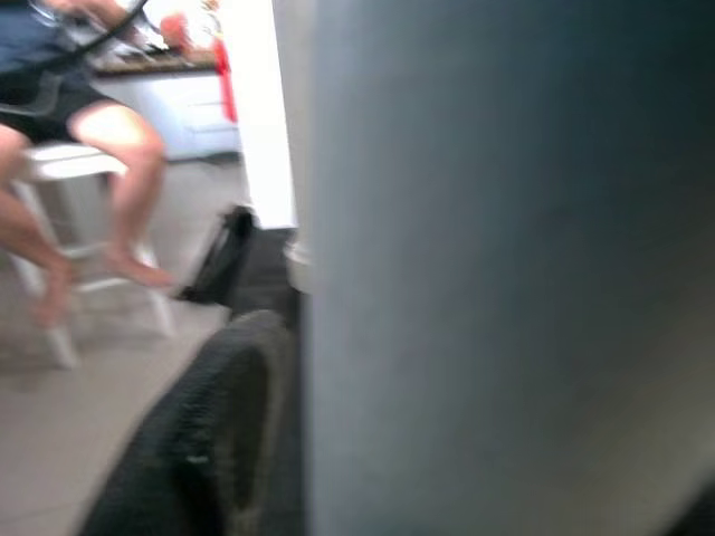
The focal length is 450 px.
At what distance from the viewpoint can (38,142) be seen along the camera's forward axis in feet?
3.022

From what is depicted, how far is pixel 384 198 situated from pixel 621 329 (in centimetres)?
3.8

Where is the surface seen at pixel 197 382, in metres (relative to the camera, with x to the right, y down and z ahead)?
(-0.023, 0.017, 0.065)

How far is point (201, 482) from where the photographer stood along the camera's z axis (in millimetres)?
62

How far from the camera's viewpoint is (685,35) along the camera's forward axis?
44 mm

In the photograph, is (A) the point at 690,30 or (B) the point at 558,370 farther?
(B) the point at 558,370

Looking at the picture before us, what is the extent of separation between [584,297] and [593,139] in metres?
0.022

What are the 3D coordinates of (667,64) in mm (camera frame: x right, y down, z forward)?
(31, -20, 45)

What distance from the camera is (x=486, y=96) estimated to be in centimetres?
5.2

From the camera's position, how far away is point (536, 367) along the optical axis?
0.241 feet

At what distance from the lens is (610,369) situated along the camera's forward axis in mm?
68

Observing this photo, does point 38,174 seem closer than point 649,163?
No

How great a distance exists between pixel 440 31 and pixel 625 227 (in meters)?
0.032

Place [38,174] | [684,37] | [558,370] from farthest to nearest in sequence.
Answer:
[38,174], [558,370], [684,37]

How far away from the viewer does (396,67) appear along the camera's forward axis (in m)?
0.059

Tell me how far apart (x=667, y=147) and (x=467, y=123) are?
0.069ft

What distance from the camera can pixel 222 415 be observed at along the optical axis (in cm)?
6.7
